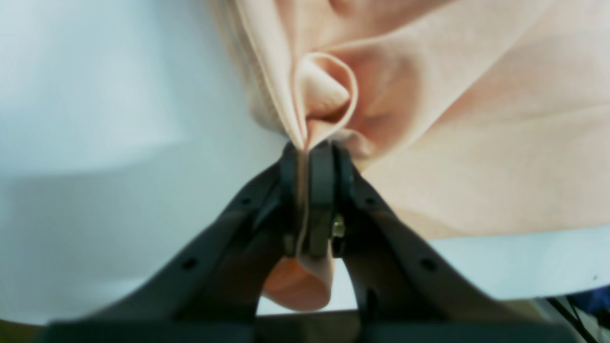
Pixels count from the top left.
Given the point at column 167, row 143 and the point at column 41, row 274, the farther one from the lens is the point at column 41, row 274.
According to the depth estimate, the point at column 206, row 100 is 14.1 cm from the camera.
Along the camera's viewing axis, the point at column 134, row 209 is 16.9 cm out.
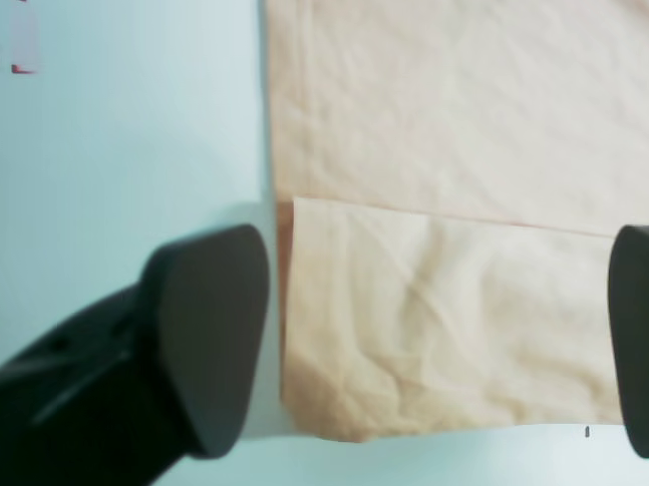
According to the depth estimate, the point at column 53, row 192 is 24.4 cm from the camera.
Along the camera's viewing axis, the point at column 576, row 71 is 26.4 cm out.
